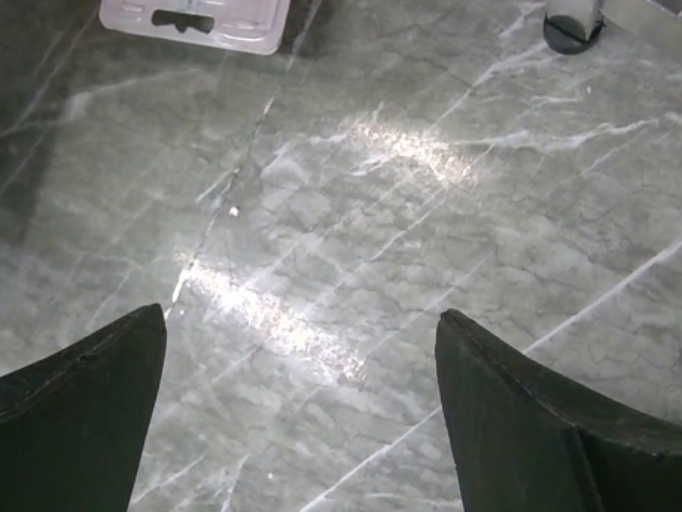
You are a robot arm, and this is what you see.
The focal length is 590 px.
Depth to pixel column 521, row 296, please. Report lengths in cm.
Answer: Looking through the camera, pixel column 521, row 296 is about 26.0 centimetres away.
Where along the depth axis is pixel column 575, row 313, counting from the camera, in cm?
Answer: The depth of pixel column 575, row 313 is 25.4 centimetres.
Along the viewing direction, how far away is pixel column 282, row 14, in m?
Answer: The range from the camera to pixel column 282, row 14 is 0.261 metres.
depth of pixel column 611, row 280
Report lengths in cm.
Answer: The camera sees pixel column 611, row 280 at a depth of 25.0 centimetres.
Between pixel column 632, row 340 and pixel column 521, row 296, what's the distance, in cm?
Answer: The direct distance between pixel column 632, row 340 and pixel column 521, row 296 works out to 4.7 centimetres.
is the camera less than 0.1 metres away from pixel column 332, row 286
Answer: no
